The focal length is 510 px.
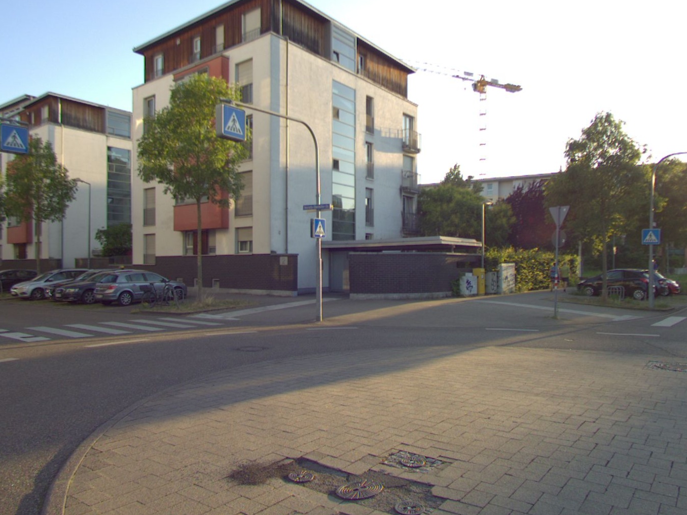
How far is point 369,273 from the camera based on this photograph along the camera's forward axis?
21.6 meters

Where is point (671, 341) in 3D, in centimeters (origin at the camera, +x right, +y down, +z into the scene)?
(789, 198, 1245)

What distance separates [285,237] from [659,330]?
1615cm

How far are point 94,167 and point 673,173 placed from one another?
141ft

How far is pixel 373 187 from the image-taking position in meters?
31.6

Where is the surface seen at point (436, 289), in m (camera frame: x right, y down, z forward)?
(4.06, 1.38, 22.38)

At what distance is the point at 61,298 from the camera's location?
22.0 meters

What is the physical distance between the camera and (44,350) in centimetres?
998

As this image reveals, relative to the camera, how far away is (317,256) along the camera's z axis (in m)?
27.1

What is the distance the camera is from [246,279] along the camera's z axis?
83.4 feet

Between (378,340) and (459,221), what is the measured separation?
67.4ft

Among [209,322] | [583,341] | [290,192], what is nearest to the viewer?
[583,341]

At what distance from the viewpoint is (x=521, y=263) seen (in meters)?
28.3

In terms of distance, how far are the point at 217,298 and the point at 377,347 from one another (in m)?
14.5

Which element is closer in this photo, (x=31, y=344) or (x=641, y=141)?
(x=31, y=344)

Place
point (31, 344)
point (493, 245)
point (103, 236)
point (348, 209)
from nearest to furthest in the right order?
point (31, 344), point (348, 209), point (493, 245), point (103, 236)

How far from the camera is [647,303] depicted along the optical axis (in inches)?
873

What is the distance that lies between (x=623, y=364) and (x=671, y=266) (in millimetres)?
72767

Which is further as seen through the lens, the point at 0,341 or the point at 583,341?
the point at 583,341

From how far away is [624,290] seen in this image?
24.2 meters

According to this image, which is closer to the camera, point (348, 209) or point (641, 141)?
point (641, 141)

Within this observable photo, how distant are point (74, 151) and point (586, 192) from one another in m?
38.4

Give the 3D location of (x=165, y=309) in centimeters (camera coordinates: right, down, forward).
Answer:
(-677, 193, 1898)
